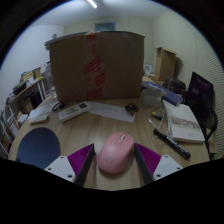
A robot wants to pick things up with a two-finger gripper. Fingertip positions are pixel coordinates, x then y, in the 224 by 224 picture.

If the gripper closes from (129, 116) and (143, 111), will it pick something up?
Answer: No

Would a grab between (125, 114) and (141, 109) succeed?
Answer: Yes

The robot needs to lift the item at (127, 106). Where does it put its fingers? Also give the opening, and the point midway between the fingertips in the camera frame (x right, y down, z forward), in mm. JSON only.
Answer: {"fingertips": [[122, 112], [142, 108]], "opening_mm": 88, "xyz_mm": [77, -5, 322]}

